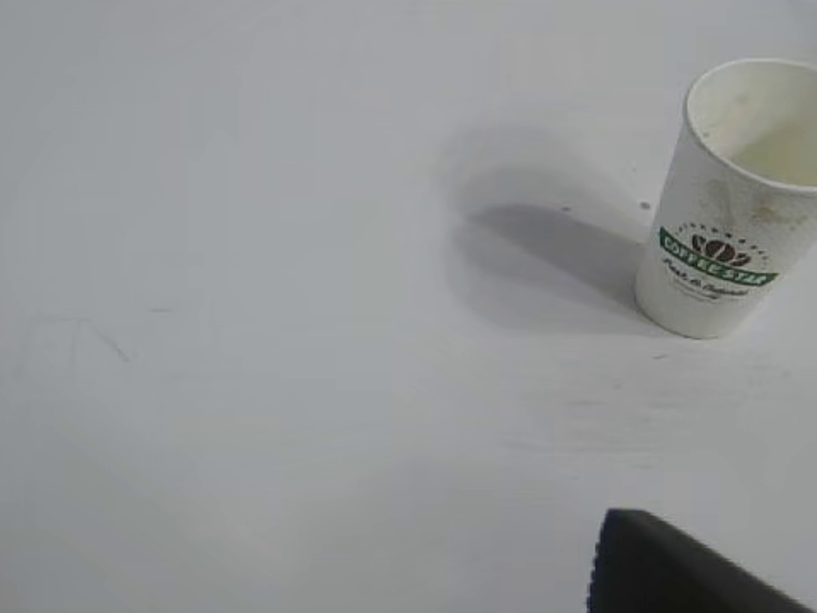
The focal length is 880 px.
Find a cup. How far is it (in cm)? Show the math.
Position in the image: (742, 210)
Opposite edges: (708, 336), (784, 61)
Span in pixels = √((784 - 708)² + (336 - 61)²) = 285 px
Real span ≈ 13.2 cm
Distance from the camera = focal length · real span / span in pixels = 880 · 13.2 / 285 = 40.8 cm
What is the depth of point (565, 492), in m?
0.40
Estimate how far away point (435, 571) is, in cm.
38.2
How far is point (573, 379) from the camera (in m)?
0.44
